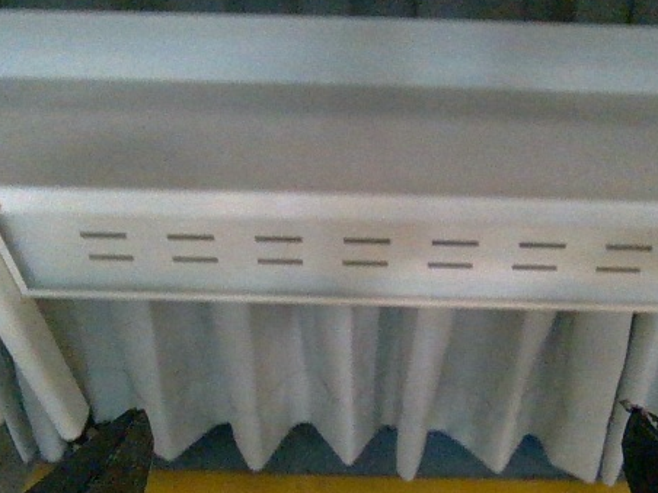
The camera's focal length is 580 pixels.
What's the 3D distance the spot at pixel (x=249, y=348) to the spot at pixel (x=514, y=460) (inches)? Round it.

about 16 inches

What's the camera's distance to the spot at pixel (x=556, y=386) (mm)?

about 736 millimetres

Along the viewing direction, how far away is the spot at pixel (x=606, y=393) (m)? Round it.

about 0.68 metres

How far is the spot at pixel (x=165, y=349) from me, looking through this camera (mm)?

about 734 millimetres

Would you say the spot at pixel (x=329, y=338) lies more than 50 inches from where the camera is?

no

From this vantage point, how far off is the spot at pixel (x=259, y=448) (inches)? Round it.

about 30 inches

